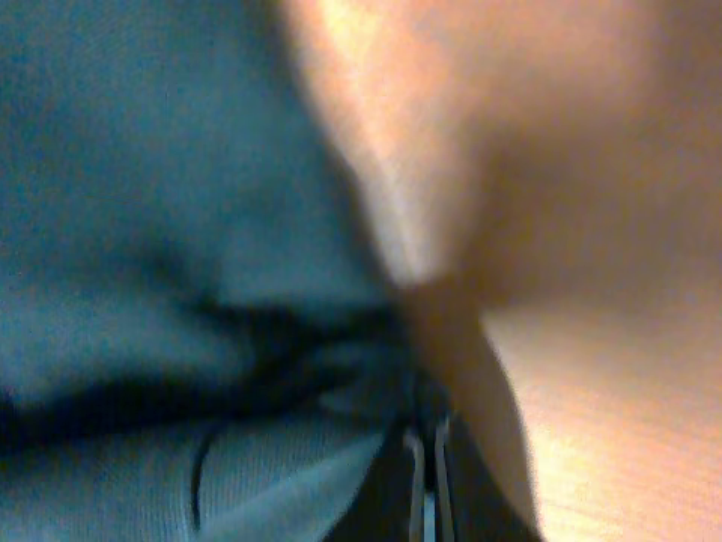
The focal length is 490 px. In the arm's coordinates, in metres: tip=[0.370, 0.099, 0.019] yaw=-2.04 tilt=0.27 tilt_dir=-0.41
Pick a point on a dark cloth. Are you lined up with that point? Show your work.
Dark cloth: at (128, 196)
Going straight down, the gripper lands at: (427, 387)
Error right in the picture ≈ -0.073 m
Error up in the picture ≈ 0.048 m
Picture right, in the arm's axes = (cos(yaw), sin(yaw)) = (cos(-2.04), sin(-2.04)) = (-0.452, -0.892)
Picture up, in the arm's axes = (-sin(yaw), cos(yaw)) = (0.892, -0.452)
Move = error right × picture right + error up × picture up = -0.073 × (-0.452, -0.892) + 0.048 × (0.892, -0.452) = (0.076, 0.043) m
Goal = tip + move = (0.370, 0.099) + (0.076, 0.043) = (0.446, 0.142) m
Length of the move = √(0.076² + 0.043²) = 0.087 m
Lined up (within 0.02 m)? 0.087 ≥ 0.02, so no
